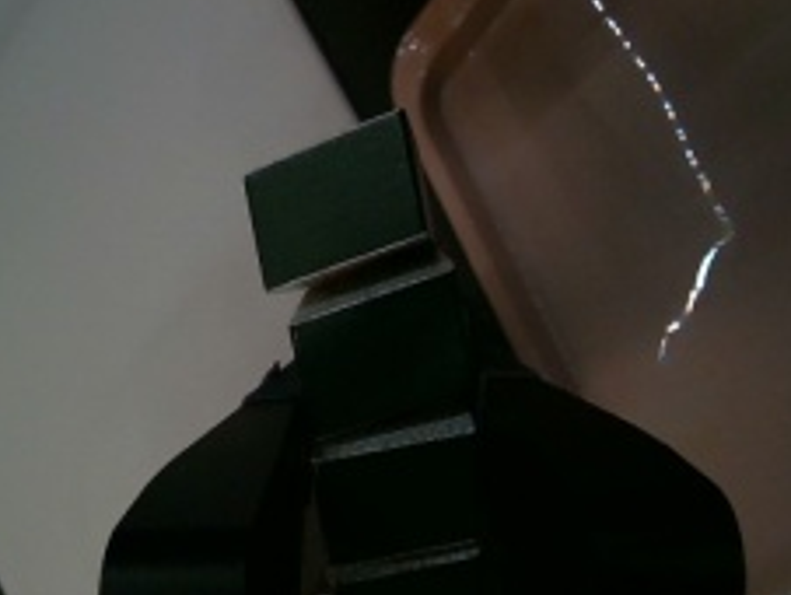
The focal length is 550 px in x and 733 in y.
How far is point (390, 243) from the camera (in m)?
0.11
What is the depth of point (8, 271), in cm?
28.7
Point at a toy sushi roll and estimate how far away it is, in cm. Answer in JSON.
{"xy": [348, 208], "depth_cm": 11.2}
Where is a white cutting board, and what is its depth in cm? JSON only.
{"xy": [68, 180], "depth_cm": 27.1}
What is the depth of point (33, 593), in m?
0.30
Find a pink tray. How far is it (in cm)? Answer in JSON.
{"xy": [607, 180], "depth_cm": 19.8}
